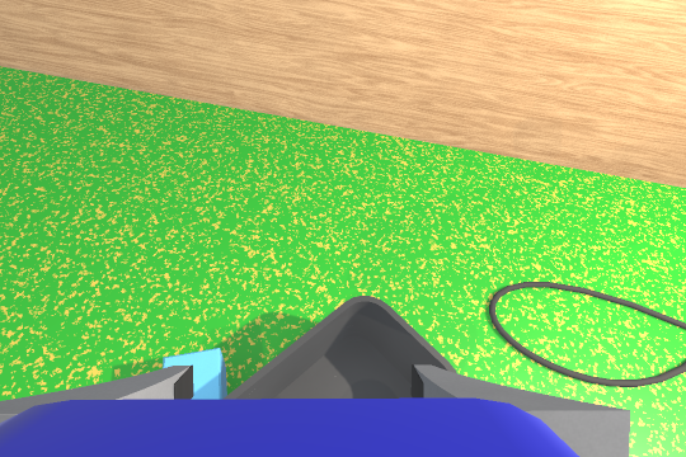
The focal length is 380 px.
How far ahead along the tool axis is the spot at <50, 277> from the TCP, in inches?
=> 6 in
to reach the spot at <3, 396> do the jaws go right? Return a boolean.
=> False
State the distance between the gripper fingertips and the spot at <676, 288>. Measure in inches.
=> 15 in
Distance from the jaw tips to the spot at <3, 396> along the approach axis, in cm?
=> 10 cm
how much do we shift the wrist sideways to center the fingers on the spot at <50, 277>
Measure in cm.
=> Left by 21 cm
